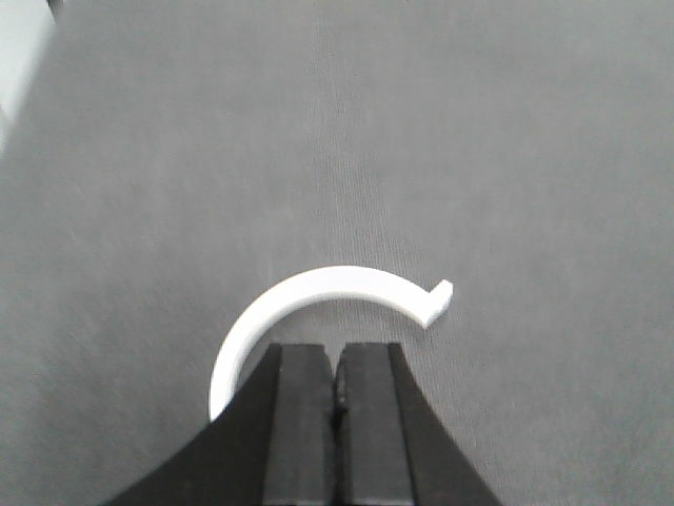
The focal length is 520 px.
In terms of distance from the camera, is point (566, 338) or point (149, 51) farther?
point (149, 51)

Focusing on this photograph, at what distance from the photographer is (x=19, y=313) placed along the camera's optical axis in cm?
36.0

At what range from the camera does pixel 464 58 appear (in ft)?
1.690

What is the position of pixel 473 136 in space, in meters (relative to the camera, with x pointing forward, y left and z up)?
(0.457, -0.130, 0.082)

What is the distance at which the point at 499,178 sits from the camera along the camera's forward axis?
1.416 feet

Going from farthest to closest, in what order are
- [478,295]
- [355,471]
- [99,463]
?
[478,295]
[99,463]
[355,471]

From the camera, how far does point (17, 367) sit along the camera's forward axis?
342mm

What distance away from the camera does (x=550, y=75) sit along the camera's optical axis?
0.504 meters

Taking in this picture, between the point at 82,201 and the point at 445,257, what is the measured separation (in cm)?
28.5

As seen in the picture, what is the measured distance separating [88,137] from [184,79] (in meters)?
0.103

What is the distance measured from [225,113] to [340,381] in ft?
1.338

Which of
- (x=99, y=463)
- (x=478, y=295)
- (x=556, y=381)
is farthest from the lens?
(x=478, y=295)

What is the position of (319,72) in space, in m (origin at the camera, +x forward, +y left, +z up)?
(0.500, 0.005, 0.152)

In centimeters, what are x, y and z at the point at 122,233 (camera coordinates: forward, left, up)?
(39.7, 15.3, -0.2)

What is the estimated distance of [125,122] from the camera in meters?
0.461

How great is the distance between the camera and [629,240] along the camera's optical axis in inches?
15.79

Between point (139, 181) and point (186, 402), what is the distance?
0.611 feet

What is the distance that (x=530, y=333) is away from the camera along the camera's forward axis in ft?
1.172

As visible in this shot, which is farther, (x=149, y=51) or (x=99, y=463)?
(x=149, y=51)

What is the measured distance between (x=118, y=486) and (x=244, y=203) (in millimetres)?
209

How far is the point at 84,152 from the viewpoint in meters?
0.443

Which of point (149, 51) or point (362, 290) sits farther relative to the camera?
point (149, 51)

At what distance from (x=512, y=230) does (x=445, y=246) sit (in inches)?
2.18
